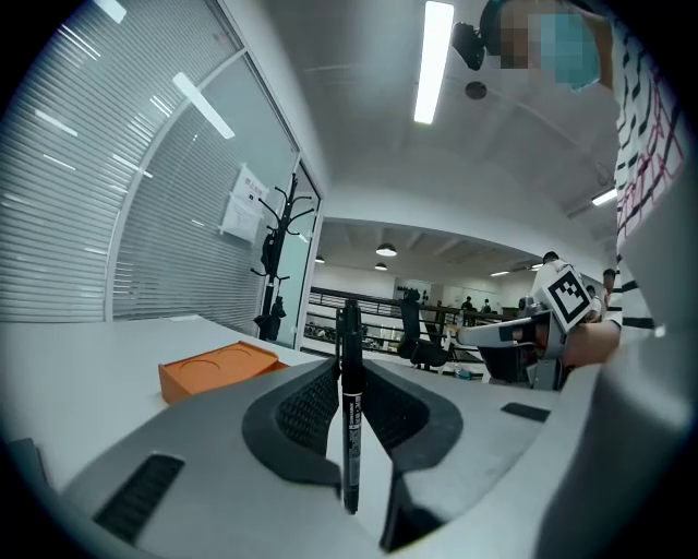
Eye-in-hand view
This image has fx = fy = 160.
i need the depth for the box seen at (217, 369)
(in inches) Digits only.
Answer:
10.7
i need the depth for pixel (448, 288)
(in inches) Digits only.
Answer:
162.4
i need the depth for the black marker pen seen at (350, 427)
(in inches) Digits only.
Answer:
3.4
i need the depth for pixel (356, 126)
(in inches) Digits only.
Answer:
82.9
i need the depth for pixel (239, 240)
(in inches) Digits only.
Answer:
39.4
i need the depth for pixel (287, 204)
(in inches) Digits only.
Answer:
41.4
